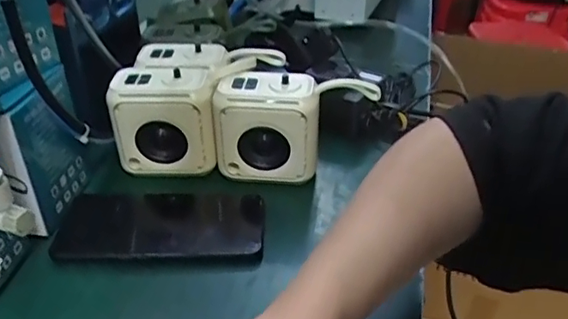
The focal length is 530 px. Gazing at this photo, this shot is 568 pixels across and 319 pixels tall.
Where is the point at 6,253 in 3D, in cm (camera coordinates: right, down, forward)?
(-20.3, 6.9, 39.0)

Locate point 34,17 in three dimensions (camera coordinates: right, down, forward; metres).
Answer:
(-0.190, -0.108, 0.407)

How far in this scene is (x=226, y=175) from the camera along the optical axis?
1.598ft

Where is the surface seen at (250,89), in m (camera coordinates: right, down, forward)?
(-0.028, -0.060, 0.461)

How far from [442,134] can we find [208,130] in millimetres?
211

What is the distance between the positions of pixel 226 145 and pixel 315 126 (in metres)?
0.080

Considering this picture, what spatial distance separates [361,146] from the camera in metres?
0.547

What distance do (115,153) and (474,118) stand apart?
0.315 meters

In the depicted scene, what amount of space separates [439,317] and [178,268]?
1.058 m

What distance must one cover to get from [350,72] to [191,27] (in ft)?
0.570

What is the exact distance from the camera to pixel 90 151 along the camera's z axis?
1.570 ft

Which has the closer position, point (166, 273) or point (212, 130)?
point (166, 273)

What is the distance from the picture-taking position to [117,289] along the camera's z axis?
382 millimetres

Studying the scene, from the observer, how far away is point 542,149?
0.987ft

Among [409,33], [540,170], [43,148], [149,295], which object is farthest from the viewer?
[409,33]

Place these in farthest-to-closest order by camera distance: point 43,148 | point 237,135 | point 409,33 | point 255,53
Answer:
point 409,33, point 255,53, point 237,135, point 43,148

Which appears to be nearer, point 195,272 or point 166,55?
point 195,272

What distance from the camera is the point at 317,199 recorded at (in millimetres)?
469

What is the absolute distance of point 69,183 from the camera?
18.02 inches

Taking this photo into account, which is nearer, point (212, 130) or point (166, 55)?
point (212, 130)

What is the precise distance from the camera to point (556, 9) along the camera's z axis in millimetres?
1583

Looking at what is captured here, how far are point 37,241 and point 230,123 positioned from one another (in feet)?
0.593

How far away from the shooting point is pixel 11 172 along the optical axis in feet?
1.292
